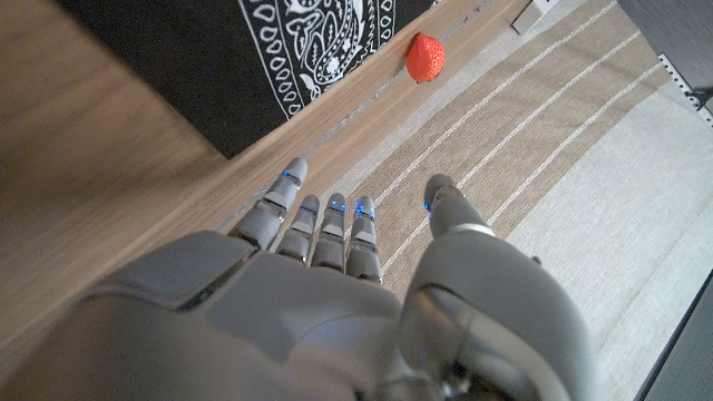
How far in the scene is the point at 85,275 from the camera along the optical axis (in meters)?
0.180

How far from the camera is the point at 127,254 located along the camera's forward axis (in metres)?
0.199
